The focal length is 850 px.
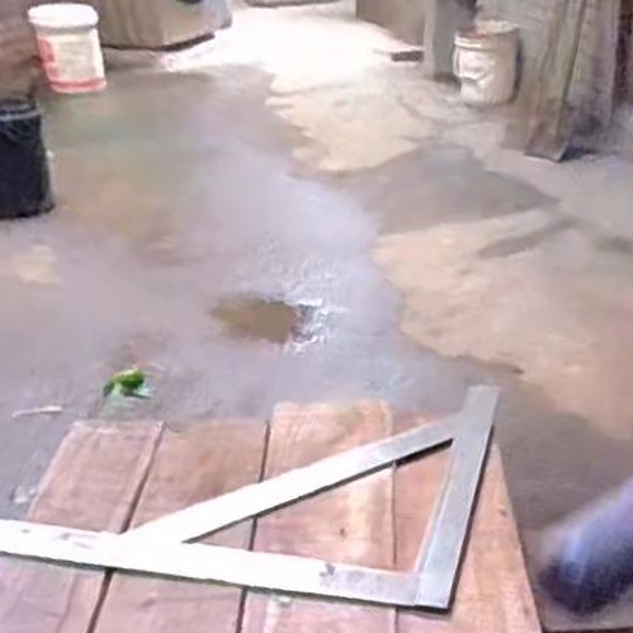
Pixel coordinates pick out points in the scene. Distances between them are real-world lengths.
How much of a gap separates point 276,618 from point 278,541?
0.104m

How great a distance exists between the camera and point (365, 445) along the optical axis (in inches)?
39.04

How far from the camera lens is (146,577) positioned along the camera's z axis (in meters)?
0.823

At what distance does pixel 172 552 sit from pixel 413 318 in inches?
61.46

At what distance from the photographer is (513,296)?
7.755ft

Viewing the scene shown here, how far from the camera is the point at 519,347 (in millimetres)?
2179

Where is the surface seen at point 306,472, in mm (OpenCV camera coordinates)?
(-9, 175, 960)

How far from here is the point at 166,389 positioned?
2157 mm

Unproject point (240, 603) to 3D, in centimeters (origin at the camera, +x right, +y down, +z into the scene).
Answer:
(-6.8, 26.4, 78.7)

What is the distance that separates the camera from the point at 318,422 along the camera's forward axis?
1.038 metres

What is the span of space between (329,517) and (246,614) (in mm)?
149

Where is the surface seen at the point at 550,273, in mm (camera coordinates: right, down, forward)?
(677, -126, 2419)

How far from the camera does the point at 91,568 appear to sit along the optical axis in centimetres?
84.2

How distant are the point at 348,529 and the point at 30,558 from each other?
0.980 feet

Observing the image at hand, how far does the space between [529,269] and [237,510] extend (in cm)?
176.0

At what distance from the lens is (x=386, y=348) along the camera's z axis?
2.263 meters

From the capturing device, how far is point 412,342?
2.259 meters
